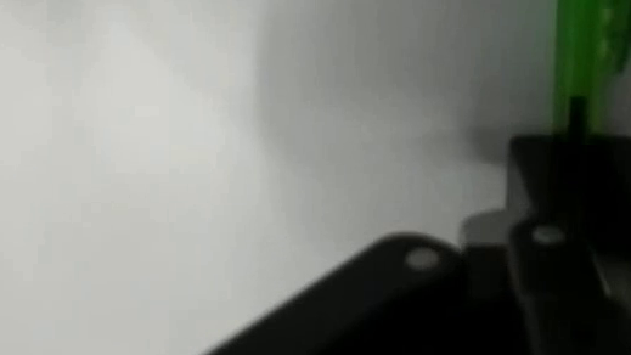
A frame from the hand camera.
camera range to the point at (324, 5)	16.2 cm
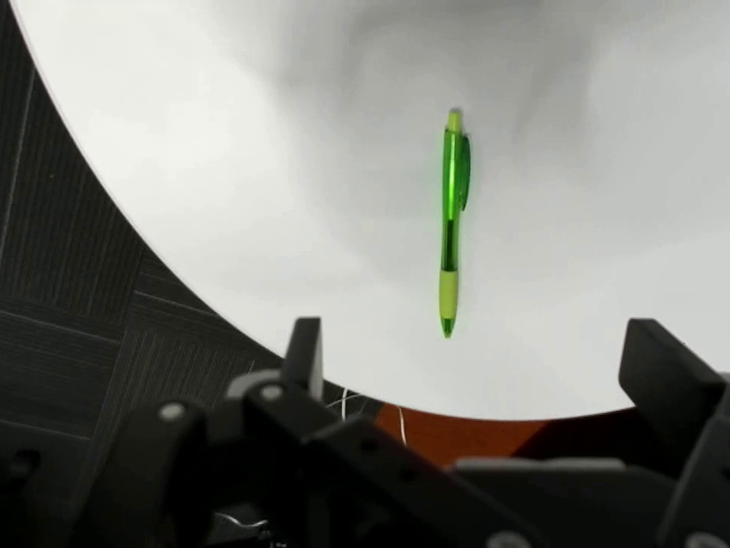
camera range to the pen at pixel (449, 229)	32.9 cm
